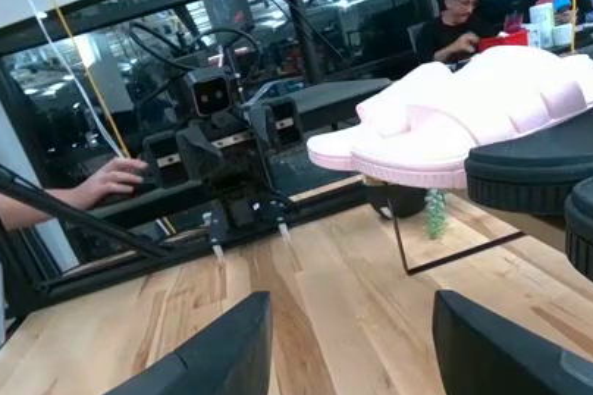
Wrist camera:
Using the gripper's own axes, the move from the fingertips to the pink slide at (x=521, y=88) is 104 mm right, 35 mm up and 180 mm forward.
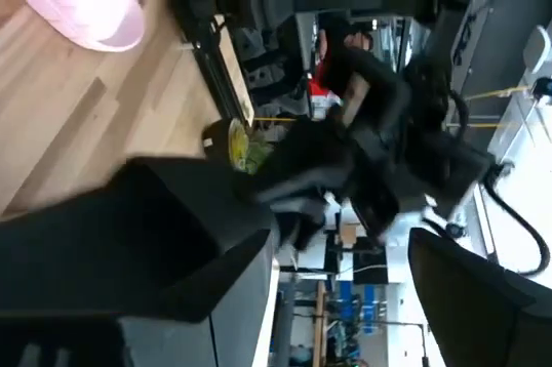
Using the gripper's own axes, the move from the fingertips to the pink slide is 218 mm left, 91 mm up and 262 mm forward.
